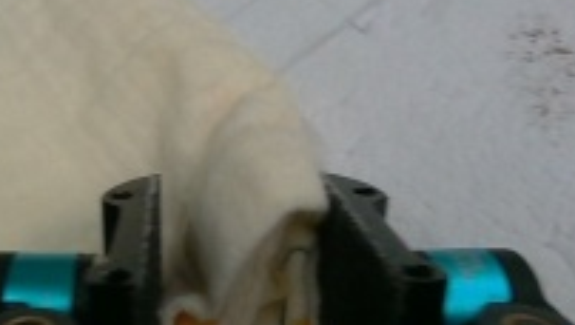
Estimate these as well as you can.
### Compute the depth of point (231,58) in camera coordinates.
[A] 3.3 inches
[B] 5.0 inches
B

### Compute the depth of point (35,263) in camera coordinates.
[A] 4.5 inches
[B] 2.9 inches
B

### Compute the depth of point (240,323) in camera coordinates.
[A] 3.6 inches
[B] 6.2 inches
A

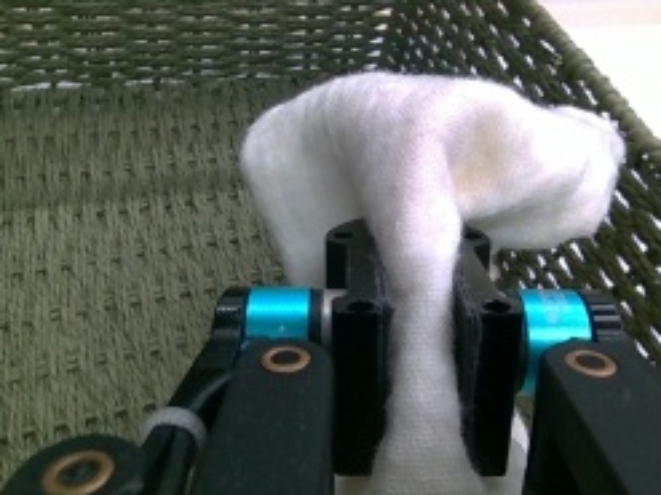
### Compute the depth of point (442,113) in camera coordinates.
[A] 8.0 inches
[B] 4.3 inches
B

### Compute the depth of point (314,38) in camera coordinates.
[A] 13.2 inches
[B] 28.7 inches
A

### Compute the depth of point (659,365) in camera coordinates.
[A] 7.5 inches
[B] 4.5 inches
A

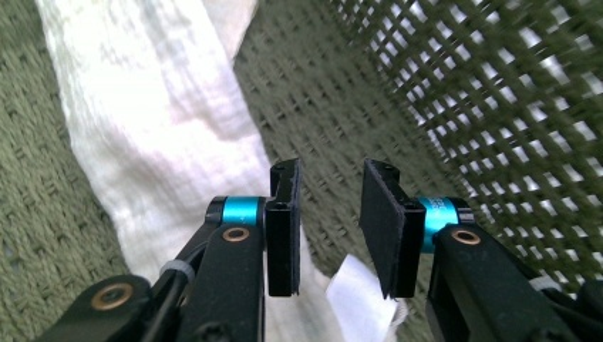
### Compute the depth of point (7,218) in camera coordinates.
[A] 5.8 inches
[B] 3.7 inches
A

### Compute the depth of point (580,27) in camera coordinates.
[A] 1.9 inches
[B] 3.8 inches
B

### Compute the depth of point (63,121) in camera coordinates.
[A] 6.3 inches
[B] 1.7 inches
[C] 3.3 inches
A

